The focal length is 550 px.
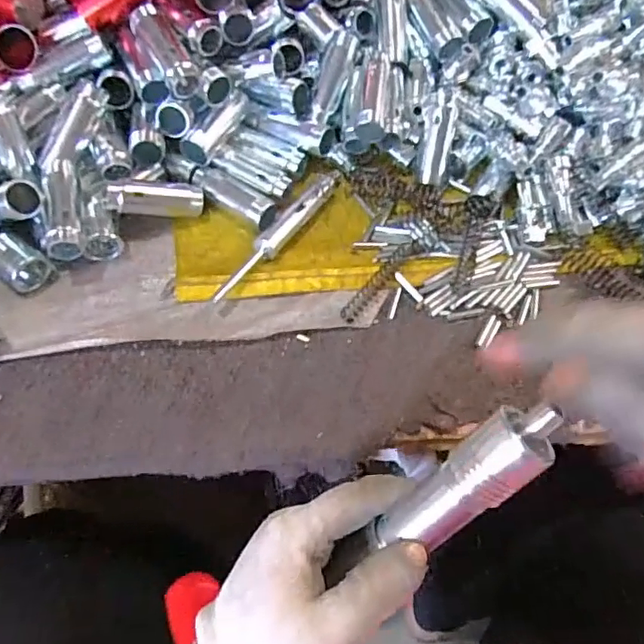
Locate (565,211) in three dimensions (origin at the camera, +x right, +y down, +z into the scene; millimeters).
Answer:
(189, -86, 426)

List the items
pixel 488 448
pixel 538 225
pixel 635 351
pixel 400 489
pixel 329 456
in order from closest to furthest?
pixel 635 351 < pixel 488 448 < pixel 400 489 < pixel 329 456 < pixel 538 225

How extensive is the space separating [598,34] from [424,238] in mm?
216

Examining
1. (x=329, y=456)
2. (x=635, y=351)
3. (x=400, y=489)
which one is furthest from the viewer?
(x=329, y=456)

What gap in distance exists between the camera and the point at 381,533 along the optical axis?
25.2 centimetres

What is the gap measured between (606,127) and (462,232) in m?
0.145

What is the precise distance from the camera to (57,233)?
36.3 cm

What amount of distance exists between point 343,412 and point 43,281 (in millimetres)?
231

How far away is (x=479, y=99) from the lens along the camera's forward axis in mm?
449

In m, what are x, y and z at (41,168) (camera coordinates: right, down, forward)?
(-0.200, -0.109, 0.391)

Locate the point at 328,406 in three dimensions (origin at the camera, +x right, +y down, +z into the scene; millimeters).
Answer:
(4, 54, 355)

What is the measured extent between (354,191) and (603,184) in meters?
0.191

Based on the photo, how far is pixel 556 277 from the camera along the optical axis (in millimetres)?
417

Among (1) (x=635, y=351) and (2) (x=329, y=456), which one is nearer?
(1) (x=635, y=351)

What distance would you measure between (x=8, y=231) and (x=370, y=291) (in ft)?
0.847

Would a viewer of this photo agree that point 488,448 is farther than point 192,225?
No

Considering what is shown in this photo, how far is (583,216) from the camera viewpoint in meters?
0.438

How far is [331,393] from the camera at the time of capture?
36.0 cm

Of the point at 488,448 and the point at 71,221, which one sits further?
the point at 71,221

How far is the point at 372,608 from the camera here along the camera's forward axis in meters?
0.225

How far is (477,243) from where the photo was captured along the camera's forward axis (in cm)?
42.1

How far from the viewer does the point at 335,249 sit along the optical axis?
16.42 inches

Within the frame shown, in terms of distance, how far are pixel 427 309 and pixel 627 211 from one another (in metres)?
0.179
